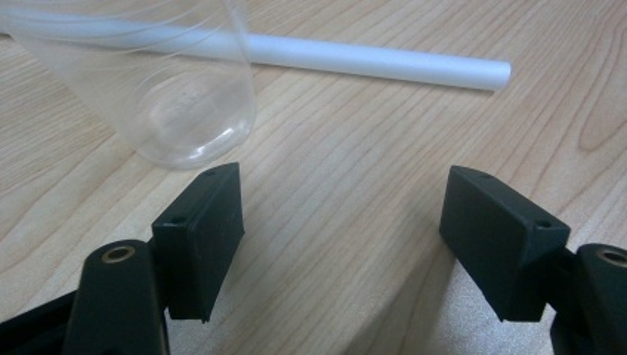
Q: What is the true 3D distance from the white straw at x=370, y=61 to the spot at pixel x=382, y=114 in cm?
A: 2.2
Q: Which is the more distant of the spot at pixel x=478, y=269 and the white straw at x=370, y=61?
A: white straw at x=370, y=61
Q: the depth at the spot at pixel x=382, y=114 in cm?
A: 12.8
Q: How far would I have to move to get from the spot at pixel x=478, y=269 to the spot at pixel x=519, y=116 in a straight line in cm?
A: 8.3
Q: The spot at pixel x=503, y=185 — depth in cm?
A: 7.8
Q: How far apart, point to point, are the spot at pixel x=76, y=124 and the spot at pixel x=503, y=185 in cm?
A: 14.9
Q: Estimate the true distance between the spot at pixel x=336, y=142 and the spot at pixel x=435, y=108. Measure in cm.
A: 4.4
